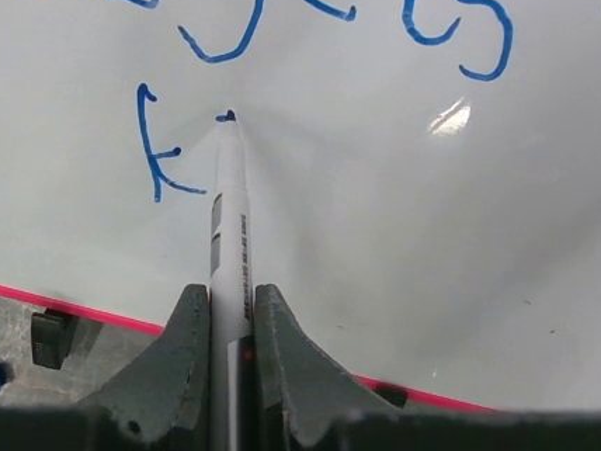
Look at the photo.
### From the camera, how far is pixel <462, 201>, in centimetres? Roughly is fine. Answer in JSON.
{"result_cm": 20}

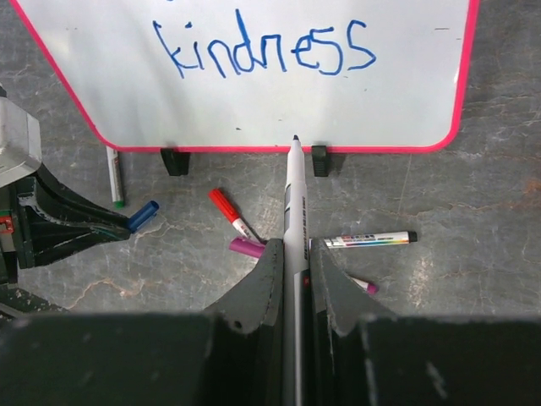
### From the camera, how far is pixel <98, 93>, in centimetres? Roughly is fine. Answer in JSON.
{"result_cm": 36}

